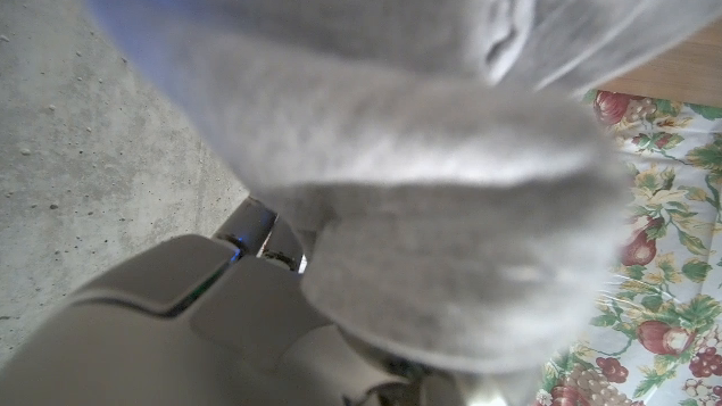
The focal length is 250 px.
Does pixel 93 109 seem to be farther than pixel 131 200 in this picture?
No

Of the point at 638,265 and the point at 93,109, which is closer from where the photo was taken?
the point at 93,109

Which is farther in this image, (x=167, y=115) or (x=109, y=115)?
(x=167, y=115)

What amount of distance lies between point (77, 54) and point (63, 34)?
0.053 ft

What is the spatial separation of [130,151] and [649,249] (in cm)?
85.1

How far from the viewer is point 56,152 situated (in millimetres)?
246

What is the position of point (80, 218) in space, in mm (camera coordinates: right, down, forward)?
(-316, 17, 276)

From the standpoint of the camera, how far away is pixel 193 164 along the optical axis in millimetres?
414

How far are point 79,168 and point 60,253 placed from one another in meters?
0.086

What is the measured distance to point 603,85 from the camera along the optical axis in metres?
0.445

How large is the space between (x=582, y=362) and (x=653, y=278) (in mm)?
197

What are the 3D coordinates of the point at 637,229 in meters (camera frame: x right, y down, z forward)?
(0.518, 0.046, 0.484)

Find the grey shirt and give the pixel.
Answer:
(453, 215)

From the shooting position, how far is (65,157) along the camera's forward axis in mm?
254

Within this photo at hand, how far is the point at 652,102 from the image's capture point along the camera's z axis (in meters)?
0.462

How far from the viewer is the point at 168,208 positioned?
38.3 centimetres

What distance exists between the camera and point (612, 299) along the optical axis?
1.630 feet

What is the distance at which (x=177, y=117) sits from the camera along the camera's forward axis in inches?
14.56
